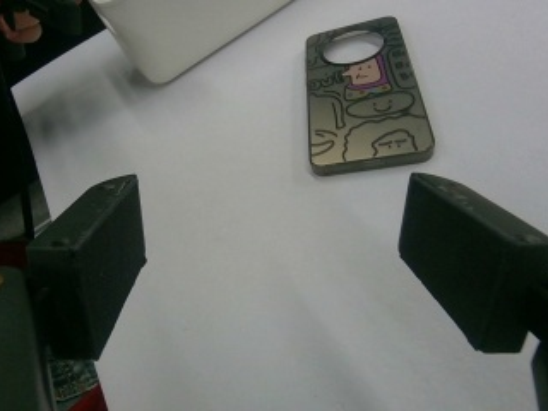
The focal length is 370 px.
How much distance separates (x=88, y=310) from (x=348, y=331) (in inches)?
5.85

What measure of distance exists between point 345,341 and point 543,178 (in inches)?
5.60

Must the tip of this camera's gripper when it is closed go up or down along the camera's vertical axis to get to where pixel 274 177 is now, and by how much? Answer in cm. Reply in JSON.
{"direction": "up", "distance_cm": 2.7}

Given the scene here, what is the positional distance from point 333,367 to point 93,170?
0.874 ft

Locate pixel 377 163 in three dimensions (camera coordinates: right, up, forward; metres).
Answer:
(0.066, 0.027, 0.243)

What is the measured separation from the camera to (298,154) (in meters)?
0.273

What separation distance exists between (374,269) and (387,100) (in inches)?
4.95

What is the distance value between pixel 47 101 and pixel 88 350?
464 millimetres

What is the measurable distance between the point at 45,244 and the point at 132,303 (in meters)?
0.182

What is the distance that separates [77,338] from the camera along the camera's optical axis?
6.9 cm

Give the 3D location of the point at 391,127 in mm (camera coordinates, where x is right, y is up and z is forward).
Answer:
(77, 51, 251)

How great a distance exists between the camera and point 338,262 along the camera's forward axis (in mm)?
215

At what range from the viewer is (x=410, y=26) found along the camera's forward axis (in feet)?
1.088

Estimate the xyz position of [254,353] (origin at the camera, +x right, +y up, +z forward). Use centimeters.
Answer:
(-1.1, -7.8, 19.5)

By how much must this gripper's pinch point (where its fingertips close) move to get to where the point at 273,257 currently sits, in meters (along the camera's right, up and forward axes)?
(-0.001, -0.025, 0.115)

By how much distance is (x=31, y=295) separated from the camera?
0.208 ft

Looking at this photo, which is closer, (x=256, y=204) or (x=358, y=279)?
(x=358, y=279)

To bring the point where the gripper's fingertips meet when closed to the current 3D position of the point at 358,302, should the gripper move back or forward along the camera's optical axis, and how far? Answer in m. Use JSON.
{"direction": "forward", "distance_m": 0.086}

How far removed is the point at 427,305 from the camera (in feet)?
0.620

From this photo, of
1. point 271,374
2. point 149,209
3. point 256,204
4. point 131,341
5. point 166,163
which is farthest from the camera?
point 166,163

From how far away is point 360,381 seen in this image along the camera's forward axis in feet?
0.578

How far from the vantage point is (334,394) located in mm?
175

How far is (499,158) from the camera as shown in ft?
0.754

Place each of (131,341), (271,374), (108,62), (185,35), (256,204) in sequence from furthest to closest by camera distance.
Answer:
(108,62), (185,35), (256,204), (131,341), (271,374)

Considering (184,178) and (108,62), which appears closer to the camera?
(184,178)

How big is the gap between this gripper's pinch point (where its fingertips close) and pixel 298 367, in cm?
10.5
